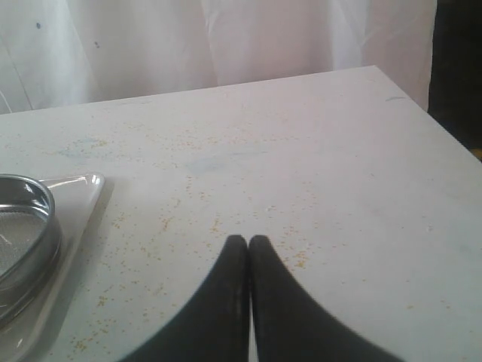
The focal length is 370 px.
- approach-axis distance from the fingertips to the sieve: 0.246m
- the sieve horizontal offset from tool tip: 0.218m left
